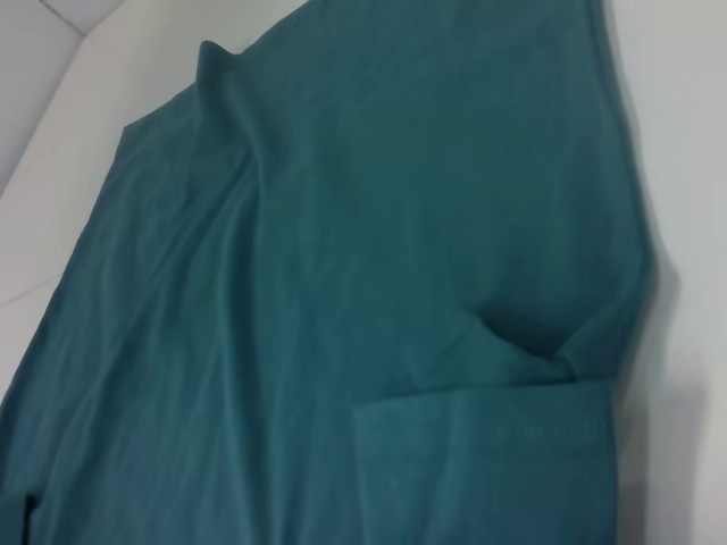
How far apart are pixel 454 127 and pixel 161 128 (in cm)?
38.3

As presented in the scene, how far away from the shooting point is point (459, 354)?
0.279 m

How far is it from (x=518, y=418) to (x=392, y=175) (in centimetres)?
17.6

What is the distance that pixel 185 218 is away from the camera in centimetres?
52.1

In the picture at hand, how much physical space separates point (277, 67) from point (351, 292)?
0.280 meters

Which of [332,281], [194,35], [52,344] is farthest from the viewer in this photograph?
[194,35]

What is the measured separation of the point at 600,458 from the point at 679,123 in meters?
0.141

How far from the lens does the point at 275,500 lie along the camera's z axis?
0.303 m

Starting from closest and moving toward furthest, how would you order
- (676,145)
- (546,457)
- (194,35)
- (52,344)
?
(546,457)
(676,145)
(52,344)
(194,35)

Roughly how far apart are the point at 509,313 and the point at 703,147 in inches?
3.79

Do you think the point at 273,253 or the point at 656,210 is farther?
the point at 273,253

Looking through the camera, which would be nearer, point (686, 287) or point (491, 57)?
point (686, 287)

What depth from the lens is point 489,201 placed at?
31.7cm

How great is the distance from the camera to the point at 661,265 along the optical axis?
24.9cm

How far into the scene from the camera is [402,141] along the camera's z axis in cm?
39.1

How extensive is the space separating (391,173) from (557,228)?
12.5 cm

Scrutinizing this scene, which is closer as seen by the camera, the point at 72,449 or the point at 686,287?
the point at 686,287

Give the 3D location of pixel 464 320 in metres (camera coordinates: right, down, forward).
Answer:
(0.039, 0.019, 0.287)

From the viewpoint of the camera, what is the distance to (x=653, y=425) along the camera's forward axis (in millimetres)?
222

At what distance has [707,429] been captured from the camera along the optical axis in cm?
21.1

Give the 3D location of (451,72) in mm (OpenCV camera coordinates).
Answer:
(47, -117, 396)

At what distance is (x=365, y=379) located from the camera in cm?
30.8

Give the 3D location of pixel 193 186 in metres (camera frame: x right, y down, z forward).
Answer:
(-0.137, -0.070, 0.539)
